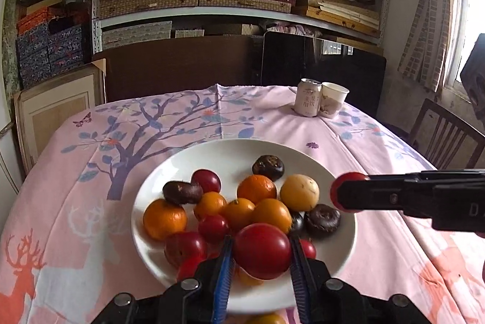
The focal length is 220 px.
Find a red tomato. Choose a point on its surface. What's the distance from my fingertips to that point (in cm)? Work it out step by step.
Where the fingertips would meet: pixel (260, 246), depth ≈ 13.1 cm
Red tomato: pixel (260, 249), depth ≈ 10.5 cm
Forward = object depth - fingertip depth = 10.5 - 13.1 = -2.6 cm
Right of the fingertips ≈ 0.0 cm
Down from the fingertips ≈ -0.5 cm
Distance = √(forward² + right² + down²) = √((-2.6)² + 0.0² + (-0.5)²) = 2.6 cm
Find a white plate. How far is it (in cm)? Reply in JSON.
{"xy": [228, 157], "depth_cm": 33.4}
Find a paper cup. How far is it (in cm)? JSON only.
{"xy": [333, 95], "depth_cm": 51.7}
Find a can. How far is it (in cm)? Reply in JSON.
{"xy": [307, 103], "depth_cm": 52.7}
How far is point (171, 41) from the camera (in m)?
0.914
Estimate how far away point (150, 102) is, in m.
0.520
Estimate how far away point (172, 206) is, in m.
0.213
